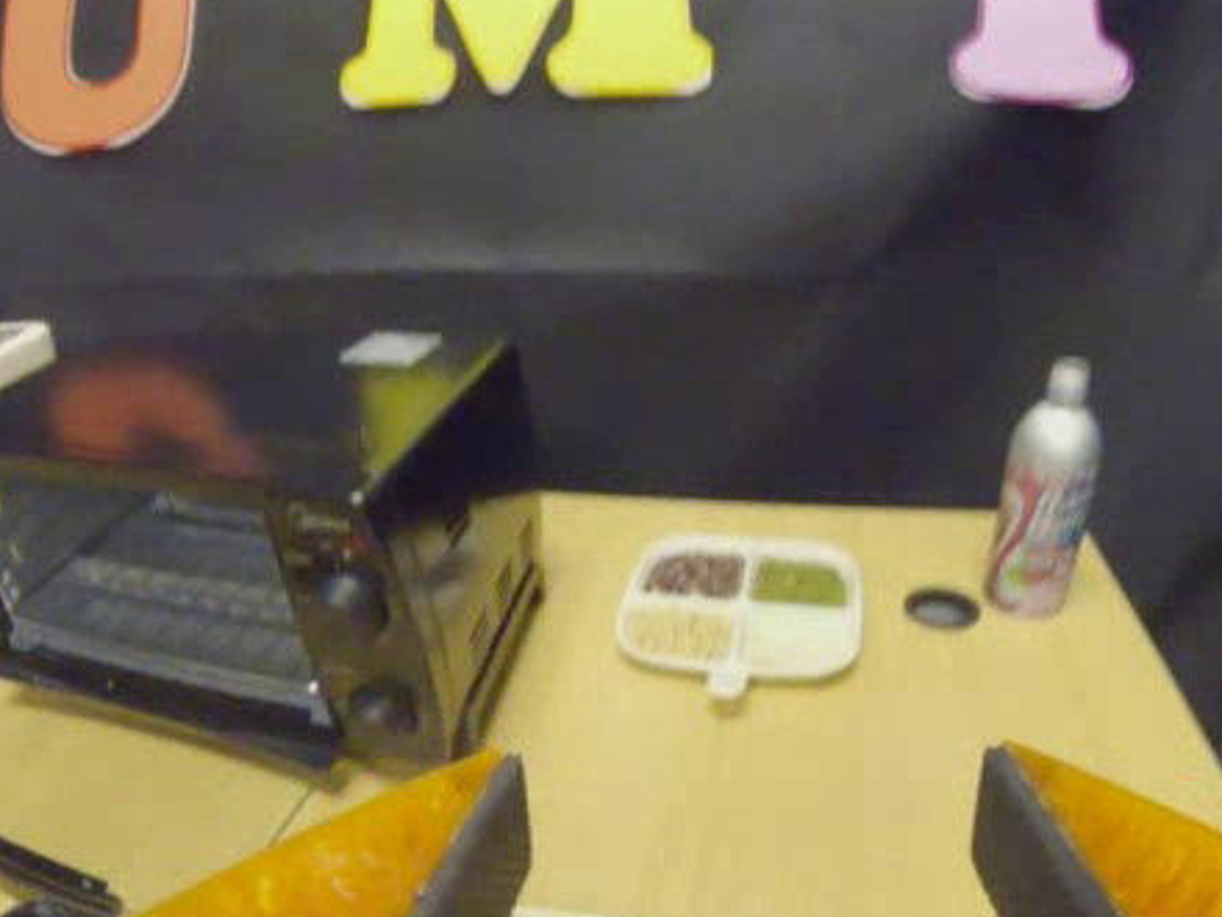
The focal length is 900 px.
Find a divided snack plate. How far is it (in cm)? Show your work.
Location: (737, 607)
Endpoints: (621, 611), (859, 625)
Span in pixels = √((859 - 621)² + (625 - 611)²) = 238 px
Real span ≈ 16.4 cm
Depth = focal length · real span / span in pixels = 900 · 16.4 / 238 = 62.0 cm
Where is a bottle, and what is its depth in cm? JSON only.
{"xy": [1056, 434], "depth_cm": 58.0}
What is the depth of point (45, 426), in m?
0.423
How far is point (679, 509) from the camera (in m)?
0.784
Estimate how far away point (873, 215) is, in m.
0.802
